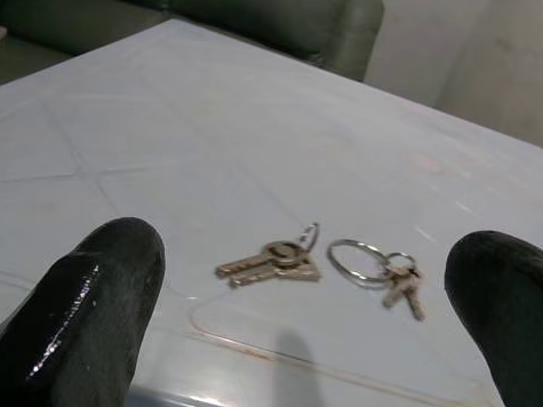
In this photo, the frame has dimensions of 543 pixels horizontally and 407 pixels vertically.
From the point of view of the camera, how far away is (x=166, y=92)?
45.1 cm

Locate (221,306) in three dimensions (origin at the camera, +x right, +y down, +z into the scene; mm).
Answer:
(-22, 46, 204)

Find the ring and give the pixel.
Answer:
(375, 268)

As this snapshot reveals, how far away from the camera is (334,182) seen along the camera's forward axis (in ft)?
1.27

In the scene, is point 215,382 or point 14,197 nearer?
point 215,382

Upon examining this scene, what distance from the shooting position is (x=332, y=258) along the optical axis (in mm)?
271

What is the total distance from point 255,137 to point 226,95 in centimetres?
11.6

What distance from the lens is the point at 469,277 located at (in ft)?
0.31

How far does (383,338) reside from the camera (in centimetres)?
22.3

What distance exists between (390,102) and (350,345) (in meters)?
0.68

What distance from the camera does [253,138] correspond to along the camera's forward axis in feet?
1.37

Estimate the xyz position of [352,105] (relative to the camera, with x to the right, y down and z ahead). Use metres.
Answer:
(0.126, -0.151, 0.705)

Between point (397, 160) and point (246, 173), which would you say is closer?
point (246, 173)

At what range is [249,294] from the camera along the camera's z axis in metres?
0.22

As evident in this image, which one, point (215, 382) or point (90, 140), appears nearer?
point (215, 382)

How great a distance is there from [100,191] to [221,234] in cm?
7.0

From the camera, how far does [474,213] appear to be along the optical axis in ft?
1.44

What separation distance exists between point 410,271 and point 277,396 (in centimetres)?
14.5
